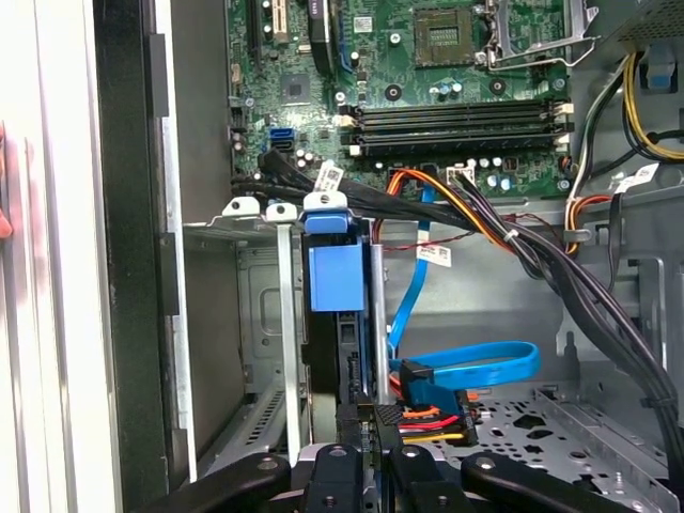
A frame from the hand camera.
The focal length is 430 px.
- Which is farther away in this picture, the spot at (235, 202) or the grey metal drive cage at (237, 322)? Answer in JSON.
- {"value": "grey metal drive cage at (237, 322)"}
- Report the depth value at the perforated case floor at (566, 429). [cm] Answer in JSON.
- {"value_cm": 25.8}
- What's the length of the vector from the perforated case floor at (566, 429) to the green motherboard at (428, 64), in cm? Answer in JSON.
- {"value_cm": 26.1}
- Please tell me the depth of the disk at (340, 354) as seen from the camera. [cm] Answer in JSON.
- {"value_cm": 17.6}
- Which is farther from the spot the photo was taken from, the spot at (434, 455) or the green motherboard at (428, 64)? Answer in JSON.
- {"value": "green motherboard at (428, 64)"}
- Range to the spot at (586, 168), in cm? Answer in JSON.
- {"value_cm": 29.6}
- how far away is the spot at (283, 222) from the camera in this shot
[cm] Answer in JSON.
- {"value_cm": 17.4}
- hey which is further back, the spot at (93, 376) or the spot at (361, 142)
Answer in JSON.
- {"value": "spot at (93, 376)"}
